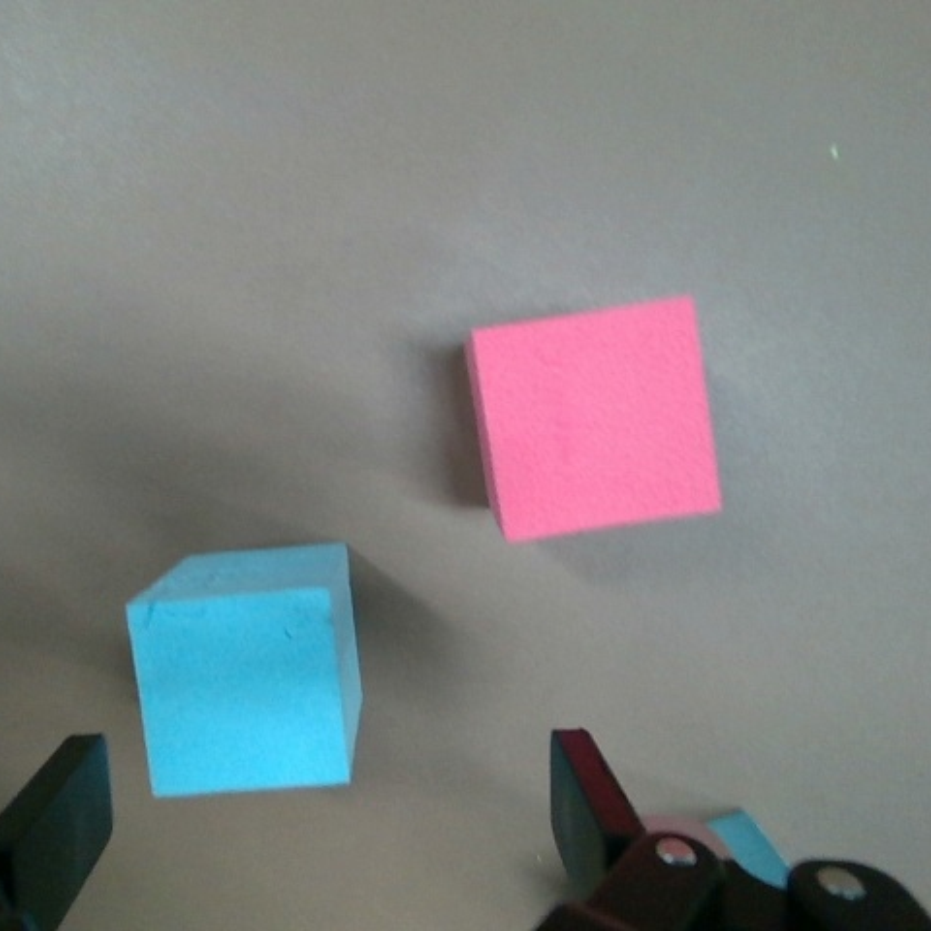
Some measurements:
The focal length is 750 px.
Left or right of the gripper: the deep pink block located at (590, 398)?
Right.
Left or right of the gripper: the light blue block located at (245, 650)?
Left.
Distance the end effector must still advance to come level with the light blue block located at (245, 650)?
5.2 cm.
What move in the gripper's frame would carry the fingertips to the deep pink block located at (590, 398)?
6.9 cm to the right, 7.4 cm up and 5.1 cm forward.
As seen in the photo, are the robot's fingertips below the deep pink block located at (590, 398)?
Yes.
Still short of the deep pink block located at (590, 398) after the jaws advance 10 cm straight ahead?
No.
